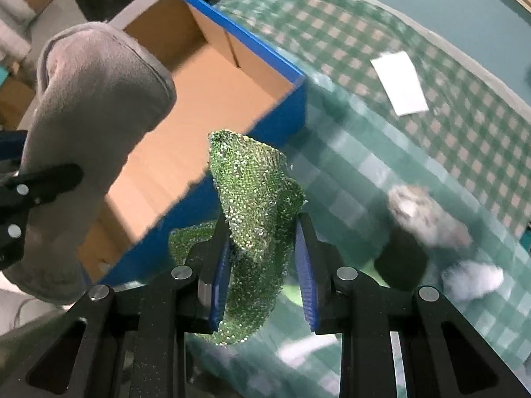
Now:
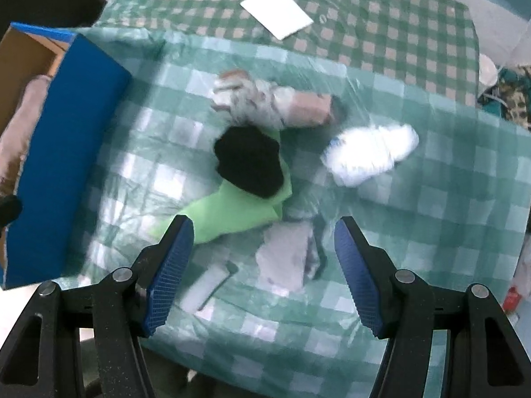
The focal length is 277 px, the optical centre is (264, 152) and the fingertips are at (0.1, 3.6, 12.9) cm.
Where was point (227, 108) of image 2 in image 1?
[406, 216]
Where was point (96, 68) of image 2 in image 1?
[294, 109]
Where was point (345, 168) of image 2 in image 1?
[460, 290]
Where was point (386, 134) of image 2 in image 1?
[488, 272]
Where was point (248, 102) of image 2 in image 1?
[424, 218]
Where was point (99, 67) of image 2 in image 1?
[295, 109]
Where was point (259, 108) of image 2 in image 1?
[430, 227]
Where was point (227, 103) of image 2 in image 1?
[409, 213]
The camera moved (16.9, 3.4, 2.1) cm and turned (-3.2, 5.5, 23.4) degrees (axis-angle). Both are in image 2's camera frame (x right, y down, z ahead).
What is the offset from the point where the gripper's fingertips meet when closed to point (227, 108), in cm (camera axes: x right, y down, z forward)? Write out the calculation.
Same point in image 1: (406, 216)
Lens distortion: too large to triangulate
Depth by eye ≈ 25.0 cm
Right of the camera = (x - centre x) · depth / focal length = (227 - 264) · 25.0 / 277 = -3.3 cm
Down from the camera = (y - centre y) · depth / focal length = (108 - 152) · 25.0 / 277 = -4.0 cm
From the fingertips = (right, down, depth) - fingertips = (-3.3, -4.0, 25.0) - (0.1, 3.6, 12.9) = (-3.4, -7.6, 12.1) cm
Between the fingers? no
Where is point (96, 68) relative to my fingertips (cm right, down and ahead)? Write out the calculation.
Same point in image 1: (294, 109)
Lens distortion: too large to triangulate
Depth by eye ≈ 25.8 cm
Right of the camera ≈ -18.8 cm
Down from the camera ≈ -9.4 cm
From the fingertips = (right, down, depth) - fingertips = (-18.8, -9.4, 25.8) - (0.1, 3.6, 12.9) = (-18.9, -13.0, 12.9) cm
Between the fingers? no
